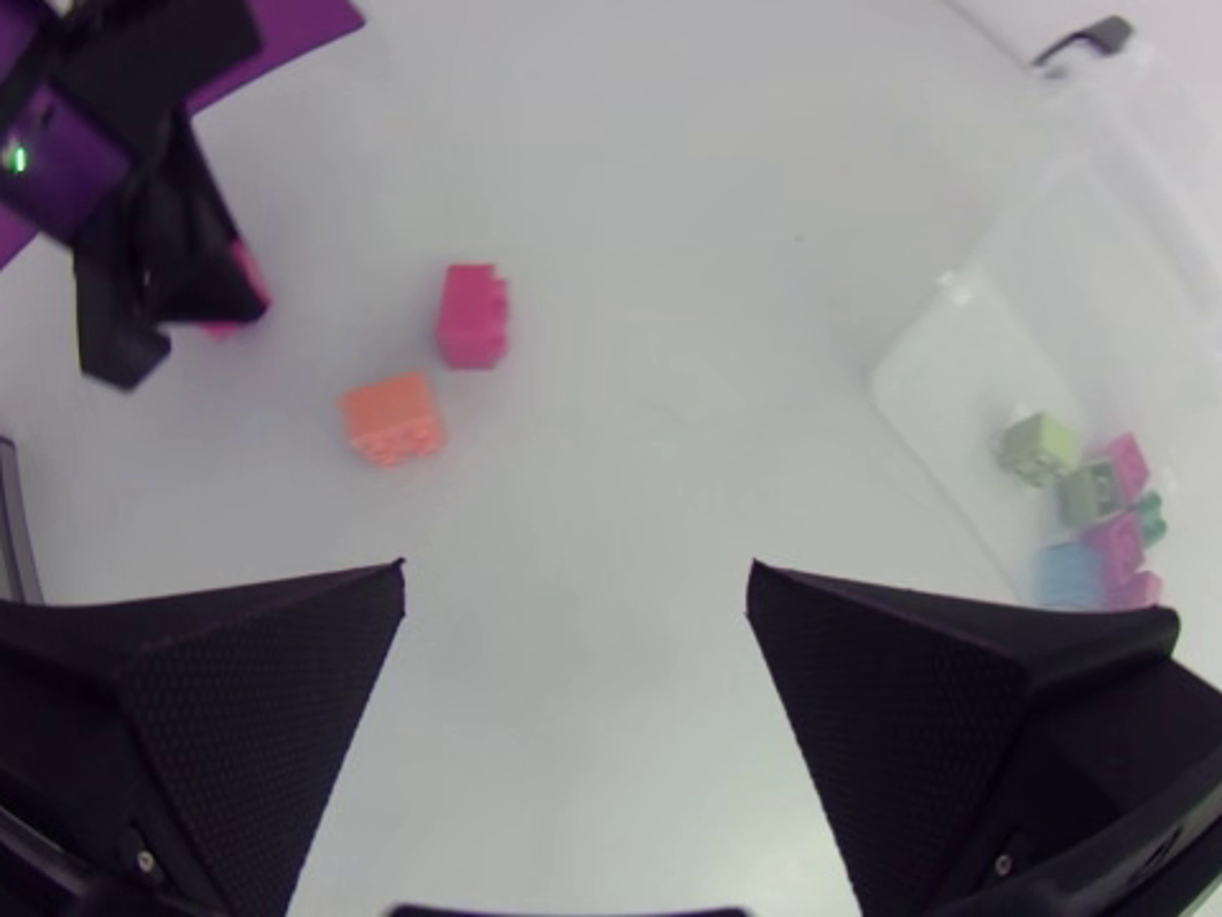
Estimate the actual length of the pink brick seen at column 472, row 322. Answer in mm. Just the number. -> 40
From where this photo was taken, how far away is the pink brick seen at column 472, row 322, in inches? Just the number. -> 8.2
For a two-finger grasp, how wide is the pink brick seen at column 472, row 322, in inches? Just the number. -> 1.0
